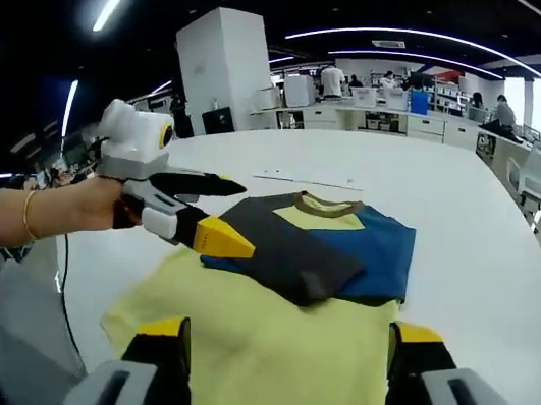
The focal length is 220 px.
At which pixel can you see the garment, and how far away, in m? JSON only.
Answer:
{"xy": [330, 242], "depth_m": 0.300}

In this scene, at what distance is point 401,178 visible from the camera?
0.46 metres

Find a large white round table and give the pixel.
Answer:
(478,267)

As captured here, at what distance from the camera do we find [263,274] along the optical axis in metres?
0.27

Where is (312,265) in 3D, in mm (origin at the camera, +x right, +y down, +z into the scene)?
(54, 81, 267)

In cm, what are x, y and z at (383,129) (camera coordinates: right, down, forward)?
(239.5, -163.5, 399.7)

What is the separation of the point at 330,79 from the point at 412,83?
2.41 m

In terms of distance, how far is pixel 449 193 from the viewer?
0.37 meters

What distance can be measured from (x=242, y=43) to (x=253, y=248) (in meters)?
3.34

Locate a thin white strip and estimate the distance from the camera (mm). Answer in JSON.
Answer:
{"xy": [305, 178], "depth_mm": 520}

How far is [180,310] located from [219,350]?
8.2 cm

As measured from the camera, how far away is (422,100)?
161.9cm

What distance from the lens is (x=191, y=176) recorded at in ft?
0.85

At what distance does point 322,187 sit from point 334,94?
4.12 metres

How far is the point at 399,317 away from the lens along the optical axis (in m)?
0.18

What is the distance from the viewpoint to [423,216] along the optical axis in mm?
319

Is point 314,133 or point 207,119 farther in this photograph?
point 207,119

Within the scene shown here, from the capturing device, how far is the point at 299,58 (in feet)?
18.58

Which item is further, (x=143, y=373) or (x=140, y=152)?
(x=140, y=152)

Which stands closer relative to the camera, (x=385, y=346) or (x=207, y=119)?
(x=385, y=346)
